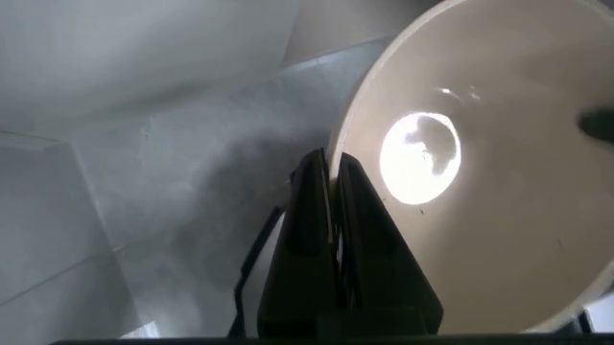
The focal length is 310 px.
is the surface at (28, 260) more distant from the lens than the bowl at (480, 163)
Yep

Checking: how far is the surface at (568, 281) from my camera right now? Roughly is fine.
136 millimetres

For this image, determine the depth of the surface at (336, 84). Roughly is fine.
719 millimetres

Is the surface at (437, 120) farther from the camera than the surface at (127, 250), or is it the other way around?
The surface at (127, 250)

